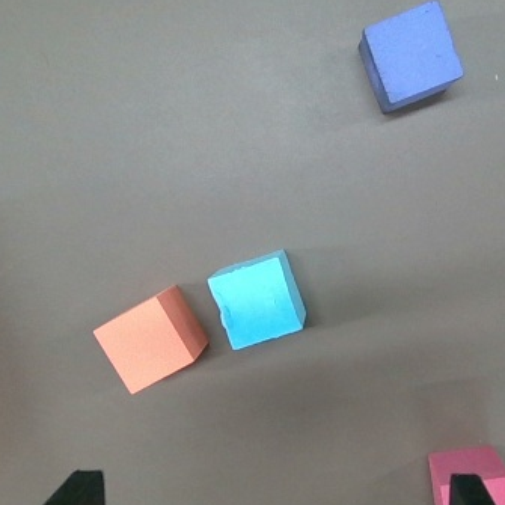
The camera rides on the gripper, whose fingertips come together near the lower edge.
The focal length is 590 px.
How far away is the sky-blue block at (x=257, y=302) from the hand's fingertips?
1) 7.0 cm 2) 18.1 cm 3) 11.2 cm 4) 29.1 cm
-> 4)
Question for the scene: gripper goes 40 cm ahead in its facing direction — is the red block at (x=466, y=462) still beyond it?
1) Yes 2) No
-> 2)
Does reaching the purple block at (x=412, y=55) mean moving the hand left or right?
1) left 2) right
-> 2)
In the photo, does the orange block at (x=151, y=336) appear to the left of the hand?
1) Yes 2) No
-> 1)
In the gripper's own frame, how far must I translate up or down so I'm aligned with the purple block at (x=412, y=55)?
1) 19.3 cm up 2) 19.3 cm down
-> 1)
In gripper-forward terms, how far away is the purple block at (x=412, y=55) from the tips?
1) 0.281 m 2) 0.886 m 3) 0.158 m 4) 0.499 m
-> 1)
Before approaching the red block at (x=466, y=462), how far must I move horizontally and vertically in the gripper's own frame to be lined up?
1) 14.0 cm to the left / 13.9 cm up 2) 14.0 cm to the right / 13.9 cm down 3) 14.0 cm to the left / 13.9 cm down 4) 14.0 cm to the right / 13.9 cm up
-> 2)
